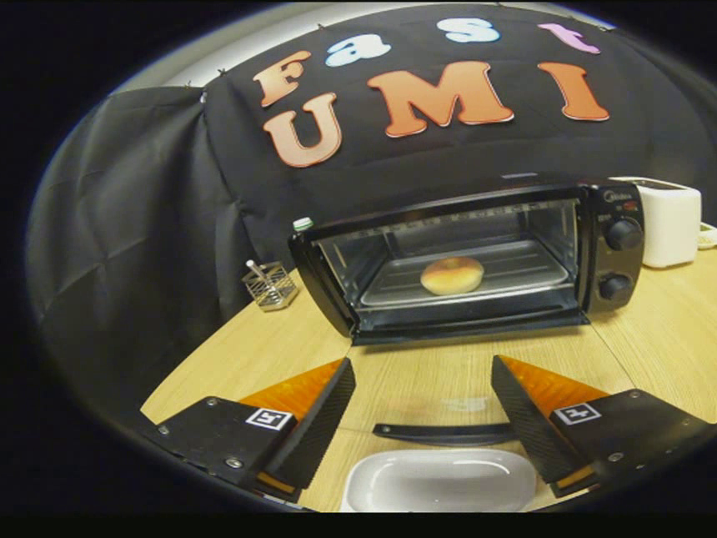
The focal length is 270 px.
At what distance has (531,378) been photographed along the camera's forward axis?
3.95 inches

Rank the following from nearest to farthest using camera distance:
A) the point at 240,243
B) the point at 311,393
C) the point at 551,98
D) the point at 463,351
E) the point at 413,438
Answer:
the point at 311,393, the point at 413,438, the point at 463,351, the point at 551,98, the point at 240,243

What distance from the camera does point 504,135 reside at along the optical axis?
1.745ft

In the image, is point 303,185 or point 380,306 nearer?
point 380,306

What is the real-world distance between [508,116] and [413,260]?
0.50m

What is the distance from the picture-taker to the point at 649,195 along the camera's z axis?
0.22 meters

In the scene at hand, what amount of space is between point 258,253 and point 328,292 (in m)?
0.83

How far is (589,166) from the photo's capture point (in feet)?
1.55

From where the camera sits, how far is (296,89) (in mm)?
648

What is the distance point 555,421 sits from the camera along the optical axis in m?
0.06

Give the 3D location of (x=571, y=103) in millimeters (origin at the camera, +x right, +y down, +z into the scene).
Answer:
(500, -498, 403)

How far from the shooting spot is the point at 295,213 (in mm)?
894

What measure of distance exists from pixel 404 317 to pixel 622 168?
752mm

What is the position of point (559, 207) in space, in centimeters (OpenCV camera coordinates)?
(18.1, -6.8, 19.7)

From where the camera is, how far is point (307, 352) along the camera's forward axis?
0.40 m

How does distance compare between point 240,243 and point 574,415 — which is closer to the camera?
point 574,415

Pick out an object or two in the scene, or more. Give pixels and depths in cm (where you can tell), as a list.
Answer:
- empty white dish (438, 479)
- bottle cap (303, 224)
- black toaster oven (614, 233): 16.2 cm
- metal tray (522, 270): 28.6 cm
- small wire basket (270, 284)
- round golden bun (452, 275): 29.1 cm

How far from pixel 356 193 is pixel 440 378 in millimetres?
649
